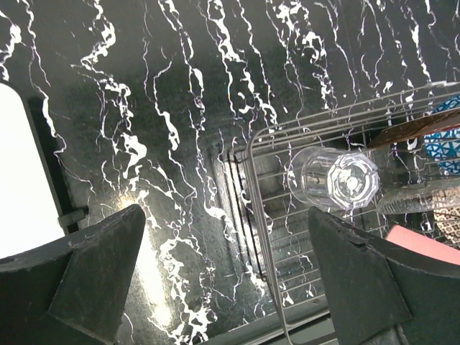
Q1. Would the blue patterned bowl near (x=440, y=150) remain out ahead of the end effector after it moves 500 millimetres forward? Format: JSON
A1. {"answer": false}

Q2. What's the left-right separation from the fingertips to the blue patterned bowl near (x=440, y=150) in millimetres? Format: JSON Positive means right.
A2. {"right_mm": 329}

